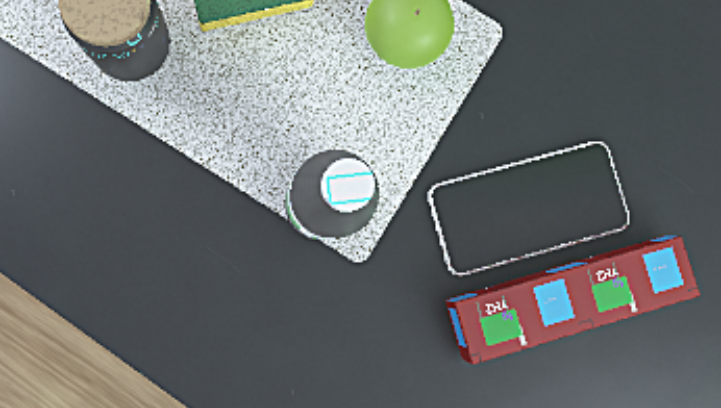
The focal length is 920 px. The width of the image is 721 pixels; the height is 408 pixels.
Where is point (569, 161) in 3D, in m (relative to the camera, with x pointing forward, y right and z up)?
(0.781, 0.176, 0.037)

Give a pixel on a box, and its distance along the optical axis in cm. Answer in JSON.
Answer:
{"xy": [572, 298], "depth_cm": 74.3}

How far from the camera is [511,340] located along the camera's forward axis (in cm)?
73.6

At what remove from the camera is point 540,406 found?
0.776 m

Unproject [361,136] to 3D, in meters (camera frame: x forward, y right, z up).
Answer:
(0.768, 0.001, 0.057)

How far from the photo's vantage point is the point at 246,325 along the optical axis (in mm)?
753

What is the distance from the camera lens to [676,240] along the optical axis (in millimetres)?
755

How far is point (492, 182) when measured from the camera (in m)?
0.773

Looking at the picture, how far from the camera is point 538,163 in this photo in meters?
0.778

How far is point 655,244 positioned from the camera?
753mm

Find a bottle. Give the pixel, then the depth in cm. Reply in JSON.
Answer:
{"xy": [338, 192], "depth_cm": 53.1}

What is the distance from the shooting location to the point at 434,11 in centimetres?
71.3
